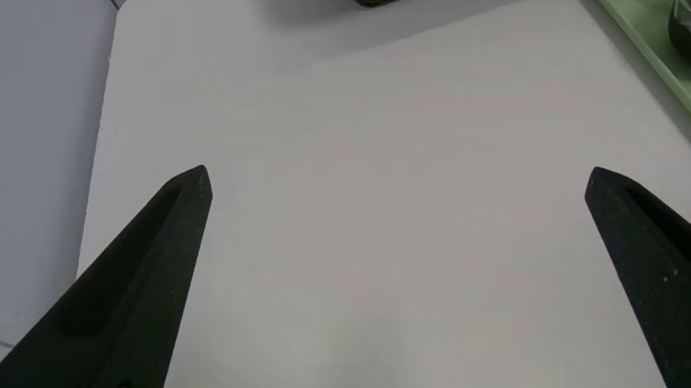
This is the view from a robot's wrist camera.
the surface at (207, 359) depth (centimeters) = 32
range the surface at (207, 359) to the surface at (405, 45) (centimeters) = 28
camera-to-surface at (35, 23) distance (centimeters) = 45
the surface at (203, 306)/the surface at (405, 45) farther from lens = surface at (405, 45)
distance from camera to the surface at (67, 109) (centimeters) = 46
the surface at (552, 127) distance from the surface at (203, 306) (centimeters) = 26
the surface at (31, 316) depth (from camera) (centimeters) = 36
